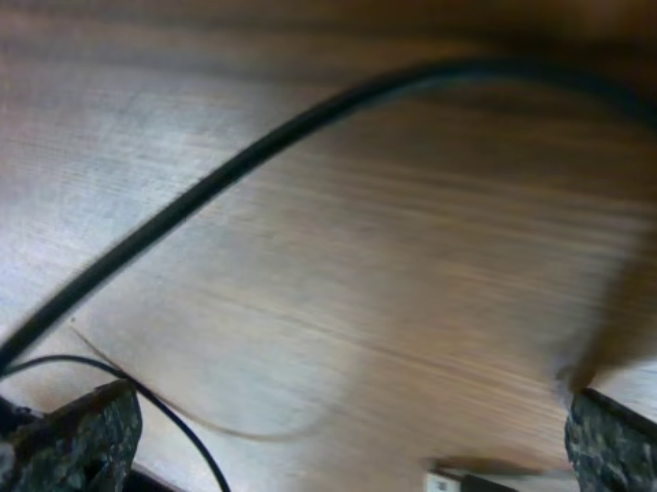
**Question:** What's the camera depth reading for point <357, 63>?
**Answer:** Roughly 74 millimetres from the viewpoint.

**Question:** For the log: distance between point <357, 63> and point <290, 295>?
**Answer:** Estimated: 67 millimetres.

**Question:** Between point <59, 440> and point <383, 383>, what's the distance?
**Answer:** roughly 80 millimetres

